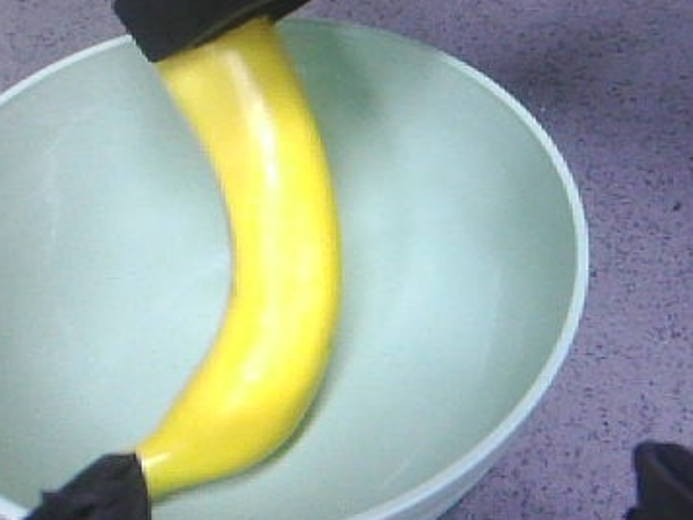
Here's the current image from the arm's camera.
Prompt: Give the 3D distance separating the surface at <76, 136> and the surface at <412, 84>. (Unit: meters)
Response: 0.115 m.

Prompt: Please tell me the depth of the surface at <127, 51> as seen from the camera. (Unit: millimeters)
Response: 327 mm.

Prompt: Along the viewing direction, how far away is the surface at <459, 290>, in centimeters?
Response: 33.0 cm.

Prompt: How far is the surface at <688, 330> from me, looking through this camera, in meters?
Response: 0.361 m.

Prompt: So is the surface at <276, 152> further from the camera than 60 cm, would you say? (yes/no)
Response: No.

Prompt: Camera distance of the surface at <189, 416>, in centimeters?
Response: 29.4 cm.

